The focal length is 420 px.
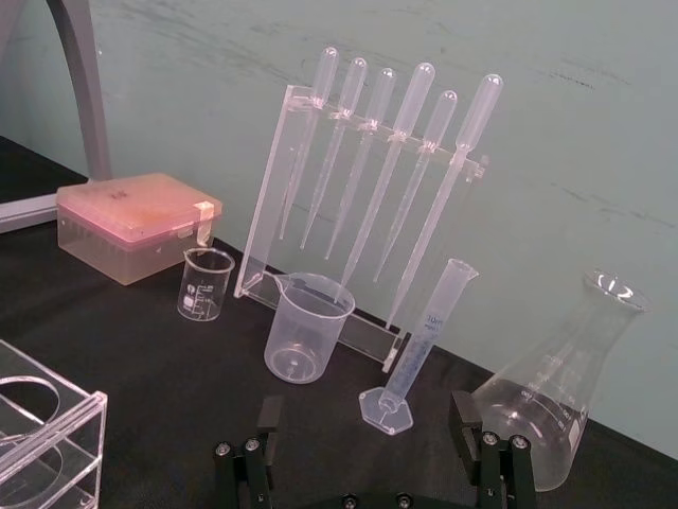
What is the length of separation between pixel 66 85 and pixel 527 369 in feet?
3.039

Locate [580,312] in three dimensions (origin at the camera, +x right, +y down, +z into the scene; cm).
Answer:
(15.6, 3.3, 27.2)

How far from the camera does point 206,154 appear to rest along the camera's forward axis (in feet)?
2.410

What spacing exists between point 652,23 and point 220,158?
62.9 centimetres

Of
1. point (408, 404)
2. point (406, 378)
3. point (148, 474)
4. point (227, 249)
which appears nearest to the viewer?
point (148, 474)

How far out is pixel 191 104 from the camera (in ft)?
2.332

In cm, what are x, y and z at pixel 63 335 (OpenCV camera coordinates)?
(-19.1, 5.1, 28.2)

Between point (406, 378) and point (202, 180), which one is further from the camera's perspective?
point (202, 180)

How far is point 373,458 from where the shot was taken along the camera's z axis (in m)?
0.277

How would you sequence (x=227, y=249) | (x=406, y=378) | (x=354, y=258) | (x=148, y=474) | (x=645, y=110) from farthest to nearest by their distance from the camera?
(x=645, y=110), (x=227, y=249), (x=354, y=258), (x=406, y=378), (x=148, y=474)

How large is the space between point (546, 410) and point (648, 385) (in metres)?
0.450

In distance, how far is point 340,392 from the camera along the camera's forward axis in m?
0.320

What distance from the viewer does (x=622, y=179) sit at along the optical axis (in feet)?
1.769

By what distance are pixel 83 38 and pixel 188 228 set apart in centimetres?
17.6

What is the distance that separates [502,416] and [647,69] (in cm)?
46.0

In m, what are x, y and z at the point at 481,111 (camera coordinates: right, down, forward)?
(0.093, -0.100, 0.279)

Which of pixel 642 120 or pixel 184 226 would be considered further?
pixel 642 120

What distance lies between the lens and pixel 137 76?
0.729 m

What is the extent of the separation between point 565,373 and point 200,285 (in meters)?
0.270

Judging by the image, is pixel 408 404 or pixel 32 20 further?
pixel 32 20

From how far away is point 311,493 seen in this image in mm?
242

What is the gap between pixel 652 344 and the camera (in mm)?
593

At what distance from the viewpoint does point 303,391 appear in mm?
309
